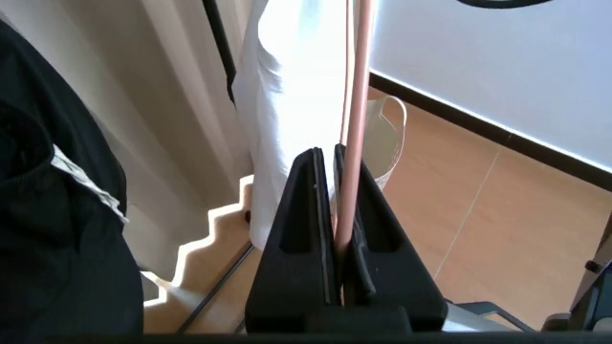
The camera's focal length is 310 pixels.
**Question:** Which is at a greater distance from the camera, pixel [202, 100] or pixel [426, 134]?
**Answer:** Pixel [426, 134]

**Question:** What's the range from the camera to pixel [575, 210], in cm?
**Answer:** 124.4 centimetres

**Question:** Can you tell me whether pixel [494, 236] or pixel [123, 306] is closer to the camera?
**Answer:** Pixel [123, 306]

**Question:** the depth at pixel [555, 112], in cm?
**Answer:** 117.4 centimetres

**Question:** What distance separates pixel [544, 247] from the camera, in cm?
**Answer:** 117.9 centimetres

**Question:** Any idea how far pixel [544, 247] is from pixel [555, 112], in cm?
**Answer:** 52.1 centimetres

